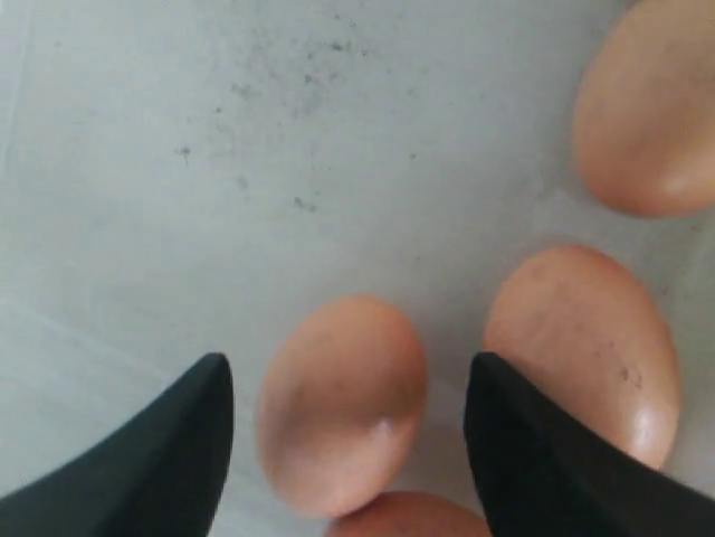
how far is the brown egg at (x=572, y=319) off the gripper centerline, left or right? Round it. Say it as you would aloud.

Right two inches

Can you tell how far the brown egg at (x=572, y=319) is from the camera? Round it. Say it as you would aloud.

Five inches

